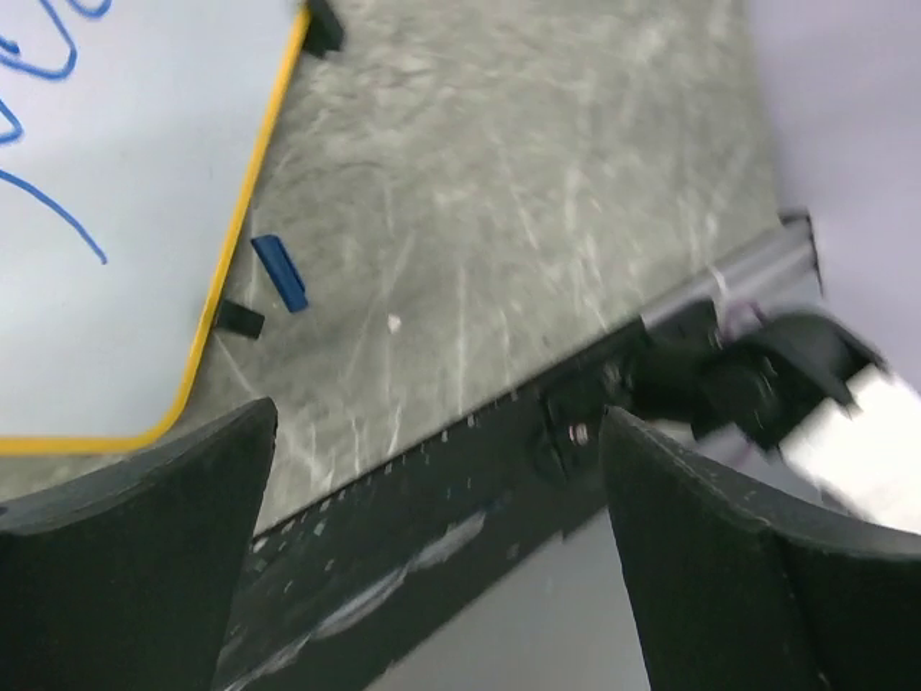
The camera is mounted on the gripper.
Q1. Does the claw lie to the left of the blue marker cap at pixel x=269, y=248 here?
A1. nope

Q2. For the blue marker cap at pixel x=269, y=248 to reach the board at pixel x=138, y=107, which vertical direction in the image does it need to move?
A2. up

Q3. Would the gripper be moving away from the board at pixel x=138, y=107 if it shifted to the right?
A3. yep

